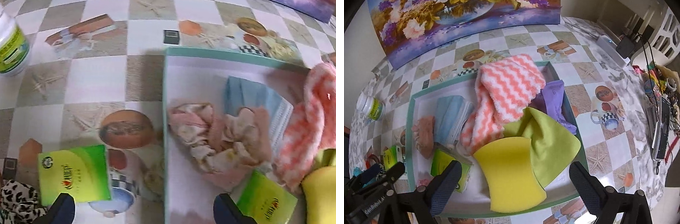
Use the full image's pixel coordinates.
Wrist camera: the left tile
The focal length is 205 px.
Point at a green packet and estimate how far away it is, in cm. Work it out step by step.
Location: (73, 176)
Opposite edges: (70, 149), (76, 202)
Apparent span = √((76 - 70)² + (202 - 149)²) = 53 px
Real span ≈ 4.5 cm
Distance = focal length · real span / apparent span = 205 · 4.5 / 53 = 17.4 cm
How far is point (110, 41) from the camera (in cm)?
22.9
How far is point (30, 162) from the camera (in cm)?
18.9
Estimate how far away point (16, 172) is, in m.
0.19
